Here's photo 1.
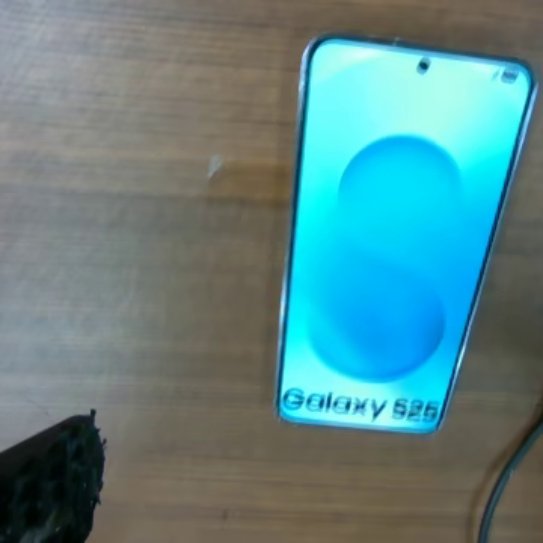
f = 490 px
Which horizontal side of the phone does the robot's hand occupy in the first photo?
Left.
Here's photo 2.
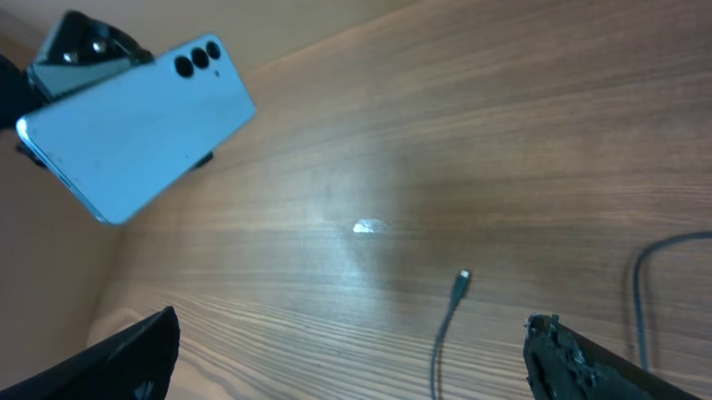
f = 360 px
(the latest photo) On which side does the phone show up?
Left.
